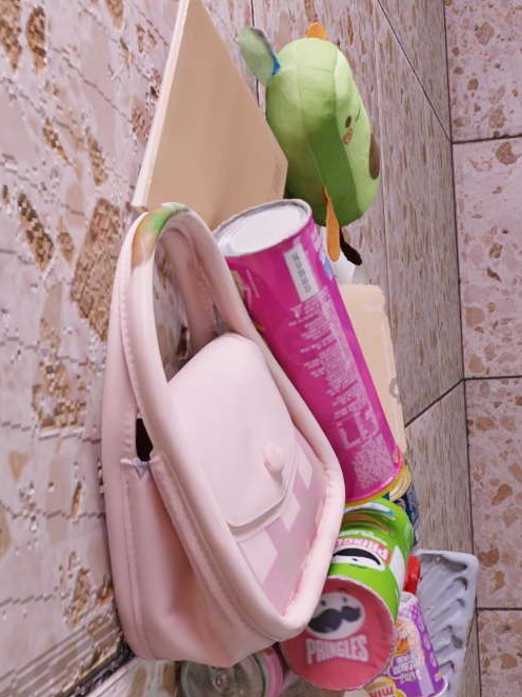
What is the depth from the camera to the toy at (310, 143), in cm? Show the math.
Edges: (290, 42), (361, 264)
Real span parallel to the image plane ≈ 20.1 cm
Span in the image = √((361 − 290)² + (264 − 42)²) = 233 px
Focal length ≈ 970 px
Depth = focal length × real span / span in the image = 970 × 20.1 / 233 = 83.7 cm
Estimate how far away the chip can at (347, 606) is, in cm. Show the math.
Edges: (402, 508), (315, 686)
Real span parallel to the image plane ≈ 14.0 cm
Span in the image = √((402 − 315)² + (686 − 508)²) = 198 px
Depth = focal length × real span / span in the image = 970 × 14.0 / 198 = 68.6 cm
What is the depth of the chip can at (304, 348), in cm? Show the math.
Edges: (257, 206), (391, 499)
Real span parallel to the image plane ≈ 21.8 cm
Span in the image = √((391 − 257)² + (499 − 206)²) = 322 px
Depth = focal length × real span / span in the image = 970 × 21.8 / 322 = 65.7 cm
